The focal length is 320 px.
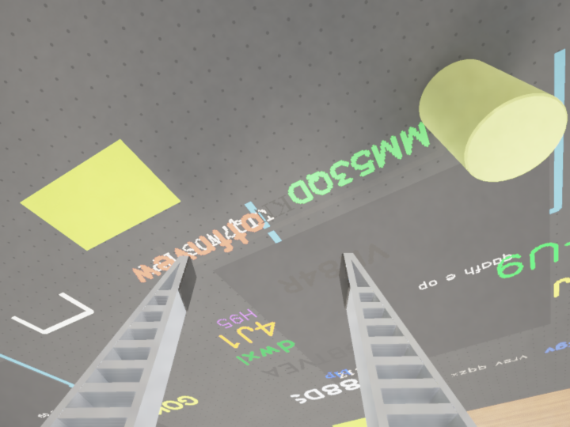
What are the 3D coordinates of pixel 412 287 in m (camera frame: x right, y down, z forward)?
(0.087, 0.051, 0.216)

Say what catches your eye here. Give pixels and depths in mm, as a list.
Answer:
- cylinder [492,119]: 97 mm

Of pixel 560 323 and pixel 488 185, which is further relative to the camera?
pixel 560 323

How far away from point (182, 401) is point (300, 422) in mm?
143

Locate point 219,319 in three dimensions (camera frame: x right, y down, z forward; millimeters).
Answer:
(-47, 76, 229)

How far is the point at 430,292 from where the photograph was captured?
22.1cm

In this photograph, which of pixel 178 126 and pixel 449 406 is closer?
pixel 449 406

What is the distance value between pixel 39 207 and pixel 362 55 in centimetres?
16.9

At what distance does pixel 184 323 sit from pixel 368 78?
0.658 feet

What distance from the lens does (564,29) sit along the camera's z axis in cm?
12.0

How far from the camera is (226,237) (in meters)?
0.179

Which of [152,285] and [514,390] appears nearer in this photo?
[152,285]

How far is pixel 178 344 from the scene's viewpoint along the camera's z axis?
9.75 inches

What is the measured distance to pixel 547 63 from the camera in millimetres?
127

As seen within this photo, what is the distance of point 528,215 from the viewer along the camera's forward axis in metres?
0.179

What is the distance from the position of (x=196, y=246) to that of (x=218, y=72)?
3.84 inches

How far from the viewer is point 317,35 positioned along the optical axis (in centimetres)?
11.7

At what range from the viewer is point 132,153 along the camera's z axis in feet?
0.471
